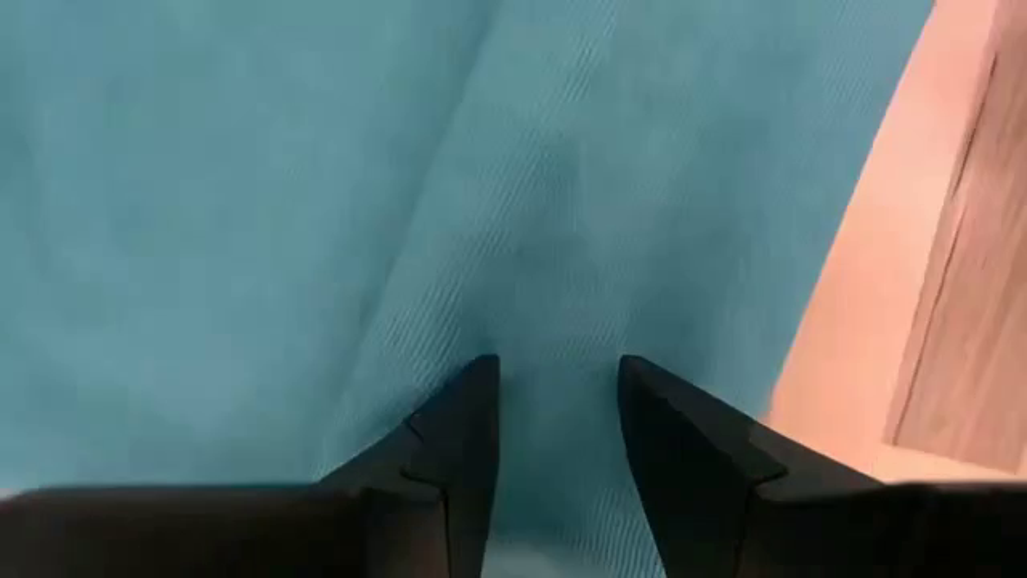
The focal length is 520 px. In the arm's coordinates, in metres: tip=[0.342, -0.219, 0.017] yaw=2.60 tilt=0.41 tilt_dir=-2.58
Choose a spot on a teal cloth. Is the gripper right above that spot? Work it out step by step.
Teal cloth: pixel (344, 193)
Going straight down, the gripper lands at: (559, 382)
Offset right in the image ≈ -0.046 m
Offset up in the image ≈ 0.041 m
Image right, in the arm's axes = (cos(yaw), sin(yaw)) = (cos(2.60), sin(2.60)) = (-0.857, 0.516)
Image up, in the arm's axes = (-sin(yaw), cos(yaw)) = (-0.516, -0.857)
Move = offset right × image right + offset up × image up = -0.046 × (-0.857, 0.516) + 0.041 × (-0.516, -0.857) = (0.018, -0.059) m
New position = tip + move = (0.342, -0.219) + (0.018, -0.059) = (0.360, -0.278) m
Distance to move = √(0.018² + (-0.059)²) = 0.062 m
Lined up (within 0.02 m)? 0.062 ≥ 0.02, so no
